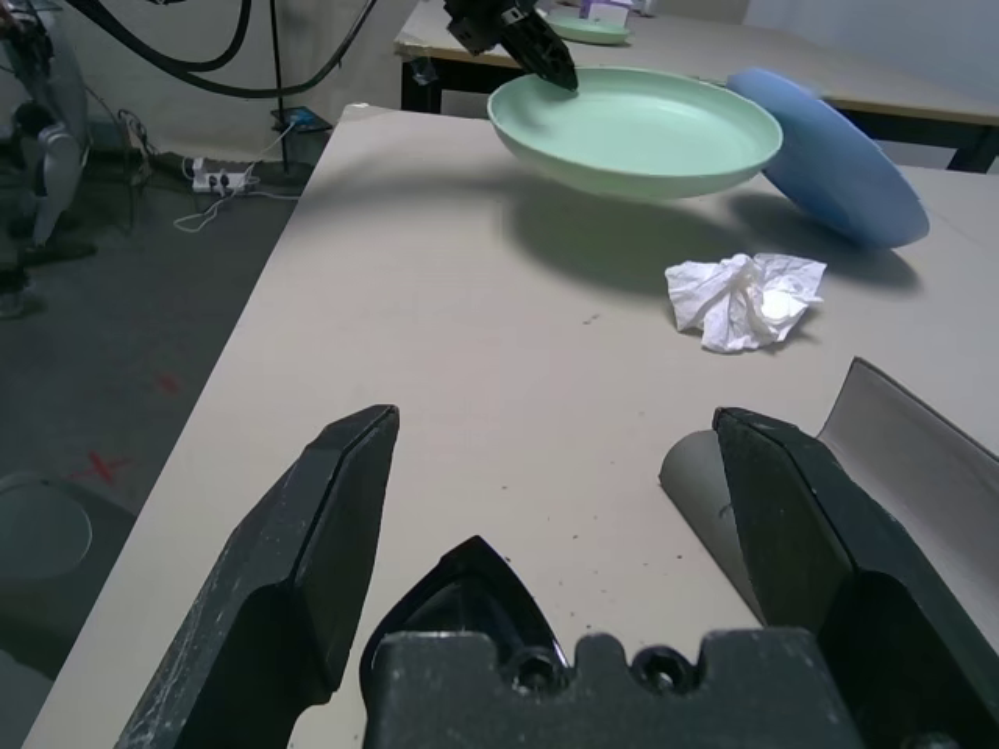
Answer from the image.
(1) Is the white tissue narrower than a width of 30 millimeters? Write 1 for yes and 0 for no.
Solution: 0
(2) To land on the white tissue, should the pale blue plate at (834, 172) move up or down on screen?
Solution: Down
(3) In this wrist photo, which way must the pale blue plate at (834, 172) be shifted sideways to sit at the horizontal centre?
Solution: Left
